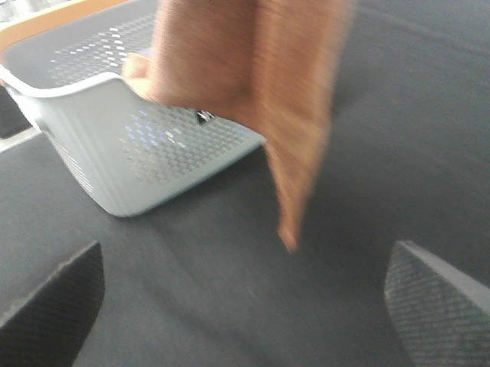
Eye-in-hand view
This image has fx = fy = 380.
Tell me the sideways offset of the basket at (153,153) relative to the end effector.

8 centimeters left.

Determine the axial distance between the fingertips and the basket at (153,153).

Still 24 centimeters.

